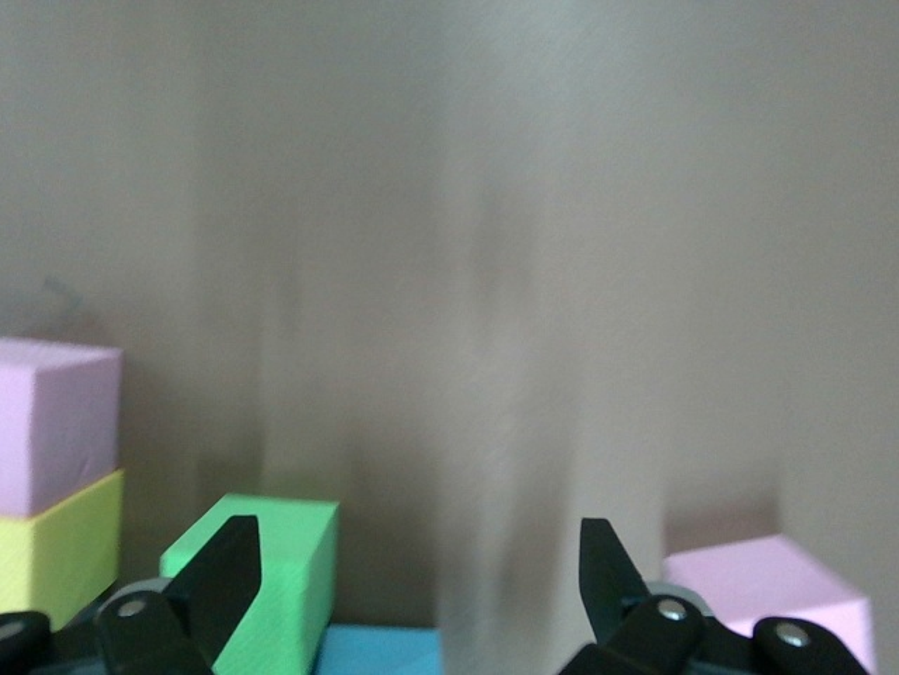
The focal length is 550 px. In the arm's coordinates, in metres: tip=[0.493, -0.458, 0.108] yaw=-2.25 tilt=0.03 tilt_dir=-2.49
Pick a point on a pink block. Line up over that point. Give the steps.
Pink block: at (58, 387)
Where the gripper would land: (427, 443)
Error right in the image ≈ -0.155 m
Error up in the image ≈ 0.041 m
Image right, in the arm's axes = (cos(yaw), sin(yaw)) = (cos(-2.25), sin(-2.25)) = (-0.628, -0.778)
Image up, in the arm's axes = (-sin(yaw), cos(yaw)) = (0.778, -0.628)
Move = error right × image right + error up × image up = -0.155 × (-0.628, -0.778) + 0.041 × (0.778, -0.628) = (0.129, 0.095) m
Goal = tip + move = (0.493, -0.458) + (0.129, 0.095) = (0.622, -0.363) m
Length of the move = √(0.129² + 0.095²) = 0.160 m
Lined up before moving (within 0.02 m)? 0.160 ≥ 0.02, so no
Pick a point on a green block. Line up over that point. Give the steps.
Green block: at (276, 639)
Where the gripper would land: (427, 443)
Error right in the image ≈ -0.063 m
Error up in the image ≈ -0.064 m
Image right, in the arm's axes = (cos(yaw), sin(yaw)) = (cos(-2.25), sin(-2.25)) = (-0.628, -0.778)
Image up, in the arm's axes = (-sin(yaw), cos(yaw)) = (0.778, -0.628)
Move = error right × image right + error up × image up = -0.063 × (-0.628, -0.778) + (-0.064) × (0.778, -0.628) = (-0.010, 0.089) m
Goal = tip + move = (0.493, -0.458) + (-0.010, 0.089) = (0.483, -0.369) m
Length of the move = √((-0.010)² + 0.089²) = 0.090 m
Lined up before moving (within 0.02 m)? 0.090 ≥ 0.02, so no
